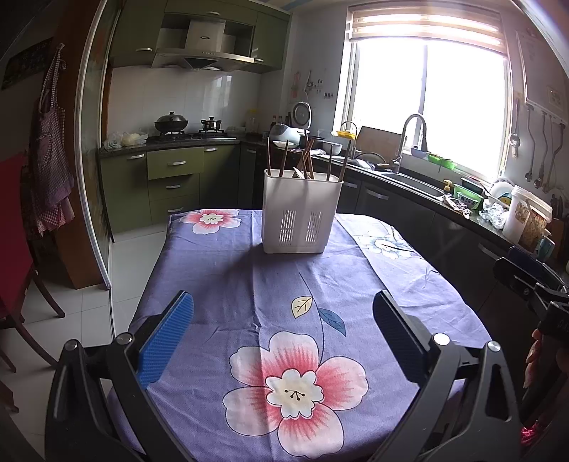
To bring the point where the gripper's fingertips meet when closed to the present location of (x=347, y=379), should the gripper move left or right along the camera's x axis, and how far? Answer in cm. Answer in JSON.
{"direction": "right", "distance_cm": 7.9}

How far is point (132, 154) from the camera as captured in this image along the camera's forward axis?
1.315 metres

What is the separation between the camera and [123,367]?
0.154 ft

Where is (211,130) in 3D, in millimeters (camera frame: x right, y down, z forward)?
(-705, -1019, 1937)

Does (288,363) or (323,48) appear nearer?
(288,363)

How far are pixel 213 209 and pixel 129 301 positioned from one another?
3.271 ft

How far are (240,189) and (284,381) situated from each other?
6.494 ft

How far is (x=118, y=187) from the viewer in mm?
1357

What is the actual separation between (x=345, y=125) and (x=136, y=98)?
203.8cm

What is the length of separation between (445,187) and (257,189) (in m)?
1.439

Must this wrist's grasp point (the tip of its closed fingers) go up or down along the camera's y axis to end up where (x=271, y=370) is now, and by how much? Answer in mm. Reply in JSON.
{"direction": "down", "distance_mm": 126}

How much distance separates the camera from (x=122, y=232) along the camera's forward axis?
5.108 feet

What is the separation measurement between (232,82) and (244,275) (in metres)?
2.478

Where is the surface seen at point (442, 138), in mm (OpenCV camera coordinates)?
(1126, -664, 1131)

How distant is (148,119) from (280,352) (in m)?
2.319

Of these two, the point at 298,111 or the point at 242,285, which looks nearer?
the point at 242,285

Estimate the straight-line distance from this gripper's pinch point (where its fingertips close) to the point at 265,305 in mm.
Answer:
201

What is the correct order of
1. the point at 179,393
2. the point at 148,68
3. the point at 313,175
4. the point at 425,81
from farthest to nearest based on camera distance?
1. the point at 148,68
2. the point at 425,81
3. the point at 313,175
4. the point at 179,393

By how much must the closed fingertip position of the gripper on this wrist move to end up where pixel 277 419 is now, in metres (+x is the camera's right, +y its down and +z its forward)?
(-0.005, 0.157, 0.034)

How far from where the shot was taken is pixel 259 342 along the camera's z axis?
0.254 metres

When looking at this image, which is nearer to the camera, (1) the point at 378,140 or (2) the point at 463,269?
(2) the point at 463,269

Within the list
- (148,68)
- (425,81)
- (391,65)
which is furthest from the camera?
(148,68)

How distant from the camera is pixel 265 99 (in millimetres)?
2197

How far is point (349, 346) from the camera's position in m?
0.259

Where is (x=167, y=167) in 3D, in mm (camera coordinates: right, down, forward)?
(-893, -505, 1479)

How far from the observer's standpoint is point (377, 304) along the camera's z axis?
10.4cm

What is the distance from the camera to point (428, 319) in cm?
30.1
